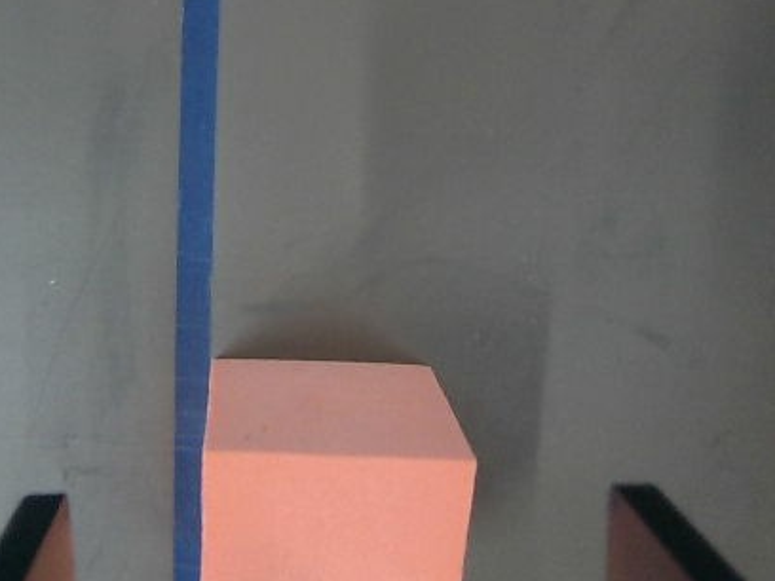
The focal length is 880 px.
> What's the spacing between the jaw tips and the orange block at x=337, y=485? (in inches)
My estimate: 1.4 inches.
